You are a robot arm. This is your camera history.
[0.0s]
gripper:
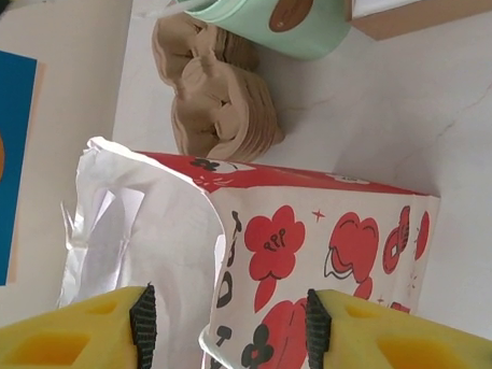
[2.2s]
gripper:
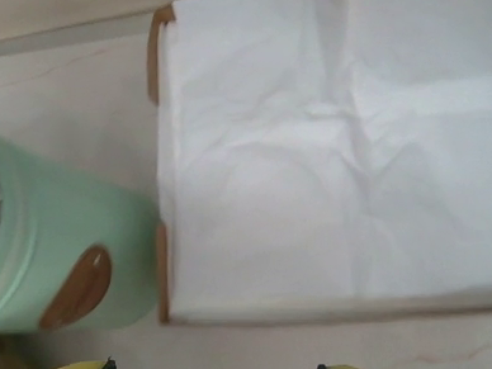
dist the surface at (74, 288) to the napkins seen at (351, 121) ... 17.8 centimeters
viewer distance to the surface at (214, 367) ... 32.1 centimeters
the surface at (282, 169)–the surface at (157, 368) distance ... 16.4 centimeters
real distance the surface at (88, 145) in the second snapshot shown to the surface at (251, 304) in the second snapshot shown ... 21.0 centimeters
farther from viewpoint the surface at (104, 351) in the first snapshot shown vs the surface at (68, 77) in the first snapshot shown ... the surface at (68, 77) in the first snapshot shown
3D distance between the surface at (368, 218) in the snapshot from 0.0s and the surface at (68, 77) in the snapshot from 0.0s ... 69.7 centimeters
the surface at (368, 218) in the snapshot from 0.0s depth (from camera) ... 27.6 centimeters
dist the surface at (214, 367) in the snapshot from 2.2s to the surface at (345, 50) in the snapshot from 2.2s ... 21.3 centimeters
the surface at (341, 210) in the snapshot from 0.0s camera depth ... 25.3 centimeters
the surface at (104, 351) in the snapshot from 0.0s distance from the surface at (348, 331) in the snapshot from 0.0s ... 3.9 centimeters
